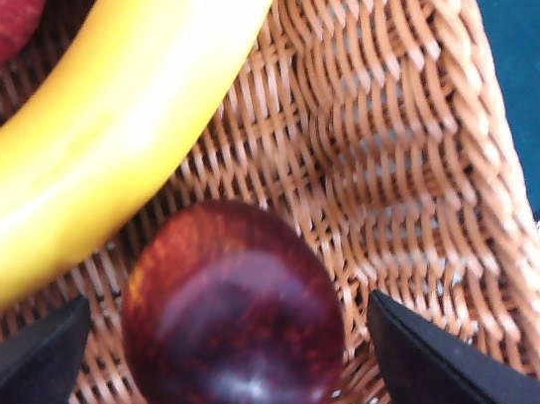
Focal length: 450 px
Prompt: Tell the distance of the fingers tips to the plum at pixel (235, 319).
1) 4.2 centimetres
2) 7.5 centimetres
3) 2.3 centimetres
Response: 3

